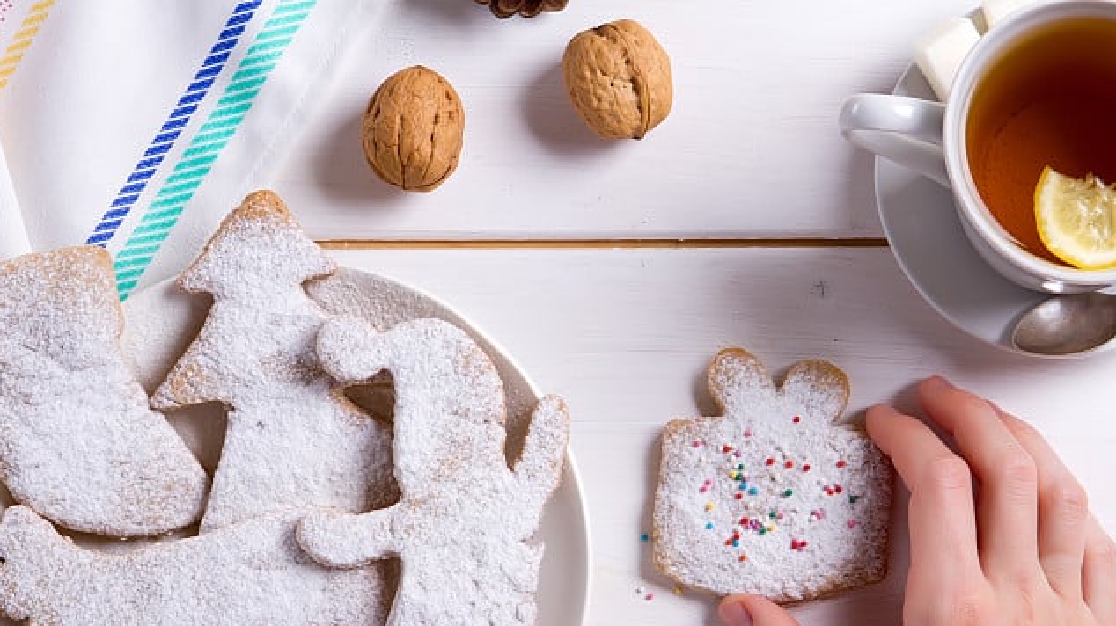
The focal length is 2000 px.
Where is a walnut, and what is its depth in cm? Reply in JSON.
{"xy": [414, 129], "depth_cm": 65.1}
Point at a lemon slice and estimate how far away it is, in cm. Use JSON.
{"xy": [1101, 218], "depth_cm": 61.6}
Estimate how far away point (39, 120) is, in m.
0.677
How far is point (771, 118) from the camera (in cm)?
68.1
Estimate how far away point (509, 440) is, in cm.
65.8
